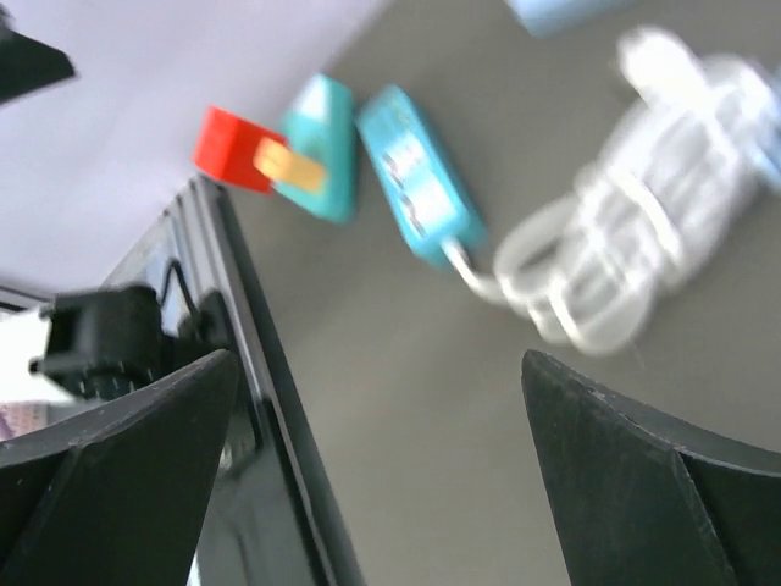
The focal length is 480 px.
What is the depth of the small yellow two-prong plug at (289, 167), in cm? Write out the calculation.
True size ≈ 2.6 cm
Edge pixels: (282, 182), (297, 154)
Size in the image = √((297 − 282)² + (182 − 154)²) = 32 px
Depth = focal length × true size ÷ size in the image = 480 × 2.6 ÷ 32 = 39.0 cm
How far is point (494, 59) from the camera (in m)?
0.39
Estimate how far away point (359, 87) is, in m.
0.49
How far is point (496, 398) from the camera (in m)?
0.30
